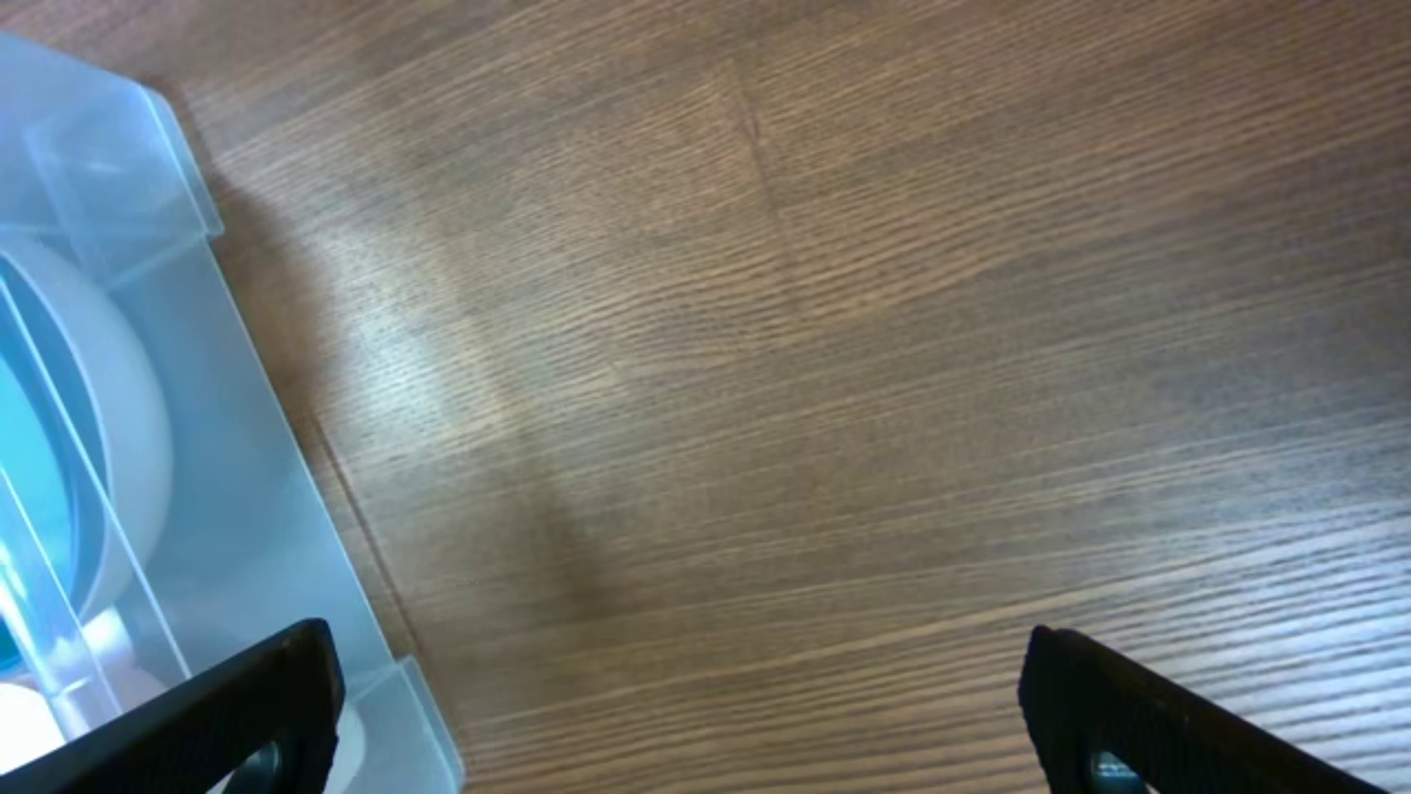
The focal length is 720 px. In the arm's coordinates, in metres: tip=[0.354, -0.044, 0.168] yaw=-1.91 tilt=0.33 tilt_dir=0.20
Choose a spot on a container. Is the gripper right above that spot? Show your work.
Container: at (173, 554)
Going straight down, the gripper lands at: (784, 417)
Offset right in the picture ≈ -0.204 m
Offset up in the picture ≈ -0.042 m
Picture right, in the arm's axes = (cos(yaw), sin(yaw)) = (cos(-1.91), sin(-1.91)) = (-0.333, -0.943)
Picture up, in the arm's axes = (-sin(yaw), cos(yaw)) = (0.943, -0.333)
Move = offset right × picture right + offset up × picture up = -0.204 × (-0.333, -0.943) + (-0.042) × (0.943, -0.333) = (0.028, 0.206) m
New position = tip + move = (0.354, -0.044) + (0.028, 0.206) = (0.382, 0.162) m
Distance to move = √(0.028² + 0.206²) = 0.208 m
Lined up (within 0.02 m)? 0.208 ≥ 0.02, so no
